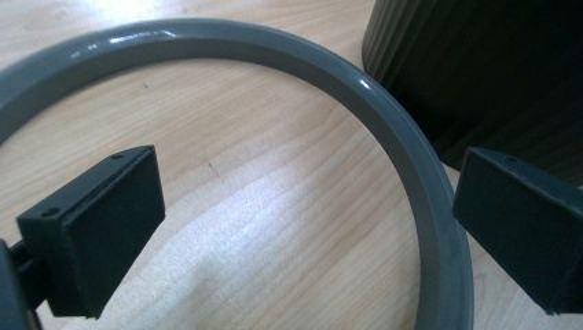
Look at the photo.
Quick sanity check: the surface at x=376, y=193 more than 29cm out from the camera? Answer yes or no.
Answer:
No.
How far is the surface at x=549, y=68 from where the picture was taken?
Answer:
Roughly 11.8cm.
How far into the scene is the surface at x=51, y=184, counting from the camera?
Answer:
Roughly 15.0cm.
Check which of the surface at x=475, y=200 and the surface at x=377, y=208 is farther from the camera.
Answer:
The surface at x=377, y=208.
